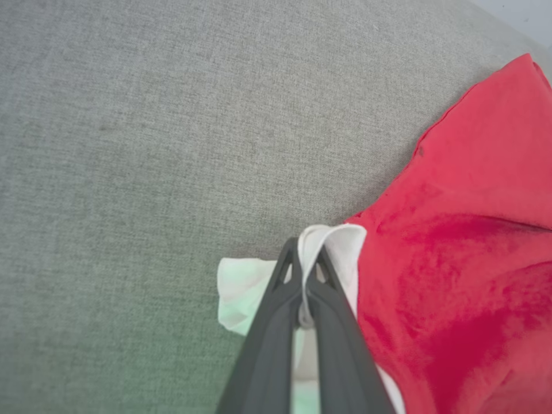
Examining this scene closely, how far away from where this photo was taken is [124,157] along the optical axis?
129 millimetres

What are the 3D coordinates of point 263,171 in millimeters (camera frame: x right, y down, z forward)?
(-6, -18, 140)

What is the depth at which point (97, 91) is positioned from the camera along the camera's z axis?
0.13 meters

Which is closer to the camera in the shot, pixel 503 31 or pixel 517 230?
pixel 517 230

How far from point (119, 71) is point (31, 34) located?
0.147ft

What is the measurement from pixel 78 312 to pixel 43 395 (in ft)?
0.10

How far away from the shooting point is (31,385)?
0.11 metres

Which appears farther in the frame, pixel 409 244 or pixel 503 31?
pixel 503 31

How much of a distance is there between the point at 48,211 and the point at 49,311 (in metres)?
0.04

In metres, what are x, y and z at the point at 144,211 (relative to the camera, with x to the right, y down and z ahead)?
(-0.056, 0.002, 0.126)

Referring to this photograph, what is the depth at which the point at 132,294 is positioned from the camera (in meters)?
0.12

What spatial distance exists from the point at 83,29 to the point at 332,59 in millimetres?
132

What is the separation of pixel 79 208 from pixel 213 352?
0.08 metres

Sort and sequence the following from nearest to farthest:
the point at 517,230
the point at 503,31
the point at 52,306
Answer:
the point at 52,306 → the point at 517,230 → the point at 503,31

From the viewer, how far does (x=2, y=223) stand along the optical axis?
116 mm

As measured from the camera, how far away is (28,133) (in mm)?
124

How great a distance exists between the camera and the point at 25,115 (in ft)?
0.41

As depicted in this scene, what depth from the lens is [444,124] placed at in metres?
0.16

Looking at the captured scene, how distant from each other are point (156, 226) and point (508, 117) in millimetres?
224

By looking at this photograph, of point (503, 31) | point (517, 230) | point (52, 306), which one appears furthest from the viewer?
point (503, 31)

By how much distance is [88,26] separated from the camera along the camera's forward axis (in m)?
0.14

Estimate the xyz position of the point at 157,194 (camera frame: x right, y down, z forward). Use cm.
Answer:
(-5.1, -0.6, 12.8)
